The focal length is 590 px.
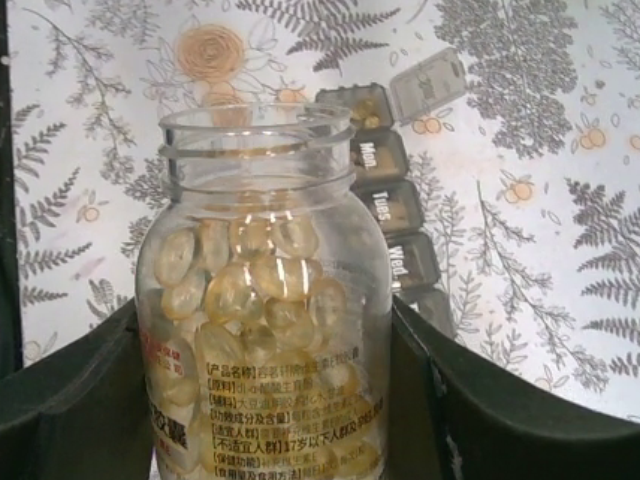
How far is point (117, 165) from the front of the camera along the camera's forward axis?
30.6 centimetres

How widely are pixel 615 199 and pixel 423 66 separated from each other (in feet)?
0.43

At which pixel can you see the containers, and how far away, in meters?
(395, 211), 0.293 meters

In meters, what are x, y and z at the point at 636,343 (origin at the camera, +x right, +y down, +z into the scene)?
(0.160, 0.052, 0.310)

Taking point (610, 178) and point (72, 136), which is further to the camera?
point (610, 178)

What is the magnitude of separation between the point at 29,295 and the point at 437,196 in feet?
0.71

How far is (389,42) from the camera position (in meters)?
0.35

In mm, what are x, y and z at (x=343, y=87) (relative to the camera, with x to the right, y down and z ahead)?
(13, -88, 337)

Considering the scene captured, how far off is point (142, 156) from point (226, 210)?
0.23 m

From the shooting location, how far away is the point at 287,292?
9.7cm

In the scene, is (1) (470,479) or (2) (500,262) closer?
(1) (470,479)

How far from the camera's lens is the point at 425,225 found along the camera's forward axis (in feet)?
1.04

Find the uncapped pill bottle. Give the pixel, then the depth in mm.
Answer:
(265, 358), 97 mm

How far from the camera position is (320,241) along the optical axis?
10.1 centimetres

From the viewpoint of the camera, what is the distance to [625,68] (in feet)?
1.20

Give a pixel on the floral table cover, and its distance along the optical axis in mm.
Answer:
[636, 251], 326 mm

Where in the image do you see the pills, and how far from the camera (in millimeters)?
[248, 283], 97 millimeters

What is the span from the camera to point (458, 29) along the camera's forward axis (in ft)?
1.18

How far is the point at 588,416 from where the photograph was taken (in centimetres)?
7.5

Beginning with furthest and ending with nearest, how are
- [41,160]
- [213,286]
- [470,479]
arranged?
[41,160], [213,286], [470,479]

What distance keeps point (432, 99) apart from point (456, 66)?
0.76 inches
